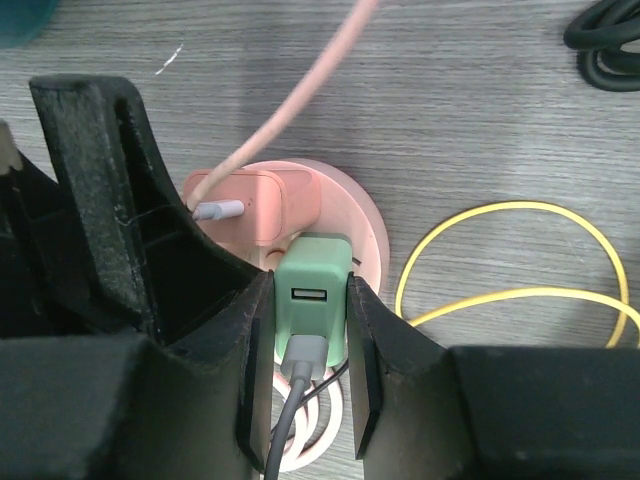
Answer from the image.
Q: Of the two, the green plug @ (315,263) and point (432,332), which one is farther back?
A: Point (432,332).
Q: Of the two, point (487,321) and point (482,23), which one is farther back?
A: Point (487,321).
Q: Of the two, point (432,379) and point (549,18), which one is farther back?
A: Point (549,18).
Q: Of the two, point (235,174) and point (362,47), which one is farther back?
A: Point (362,47).
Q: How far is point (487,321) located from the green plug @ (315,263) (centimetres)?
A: 11.8 cm.
